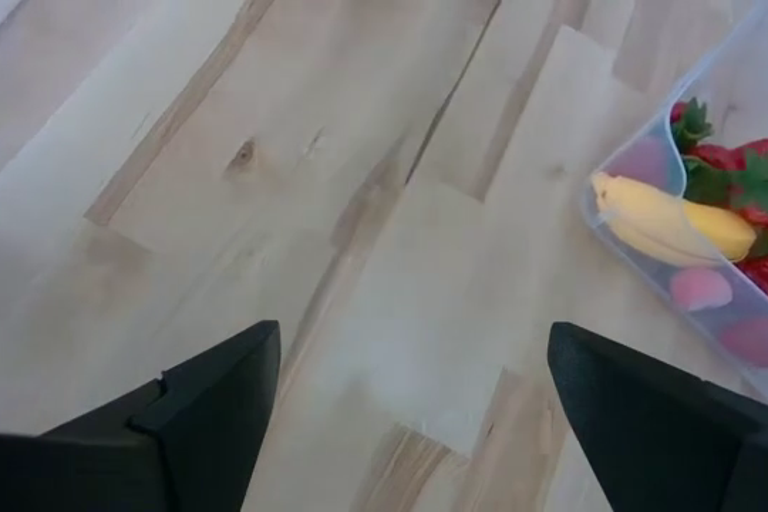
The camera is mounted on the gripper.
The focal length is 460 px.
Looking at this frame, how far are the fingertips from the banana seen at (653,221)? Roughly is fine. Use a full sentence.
Measured at the fingertips, my distance to the banana seen at (653,221) is 20 cm.

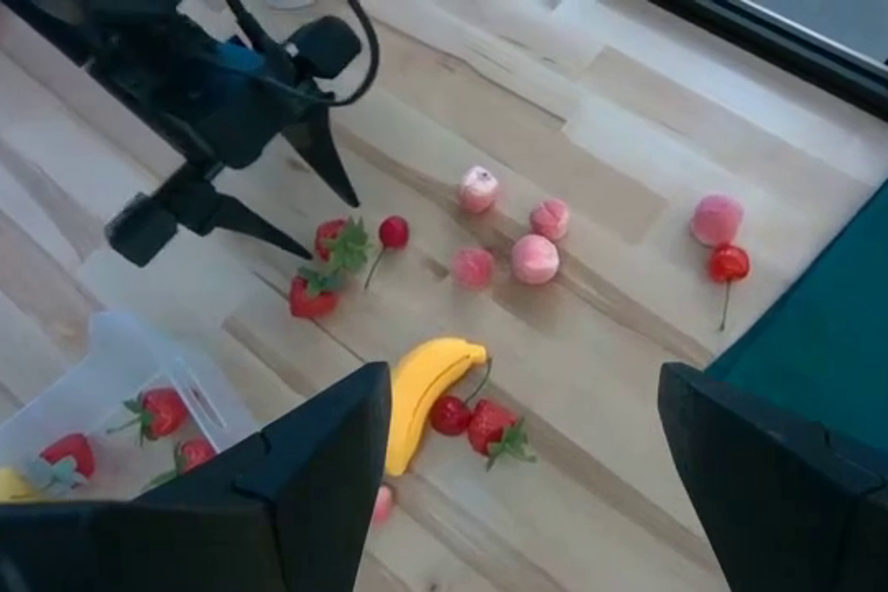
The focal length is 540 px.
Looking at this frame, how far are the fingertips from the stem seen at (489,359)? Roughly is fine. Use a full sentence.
Measured at the fingertips, my distance to the stem seen at (489,359) is 25 cm.

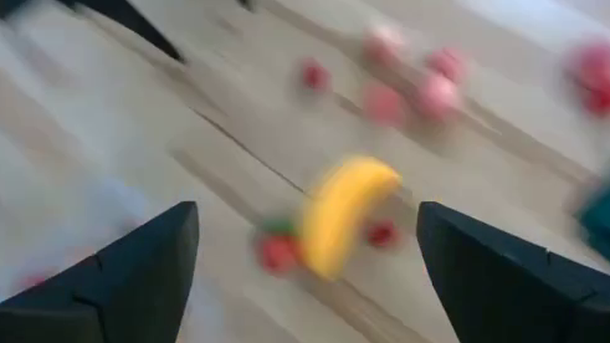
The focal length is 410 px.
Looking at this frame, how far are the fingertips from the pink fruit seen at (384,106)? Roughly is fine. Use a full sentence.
Measured at the fingertips, my distance to the pink fruit seen at (384,106) is 23 cm.

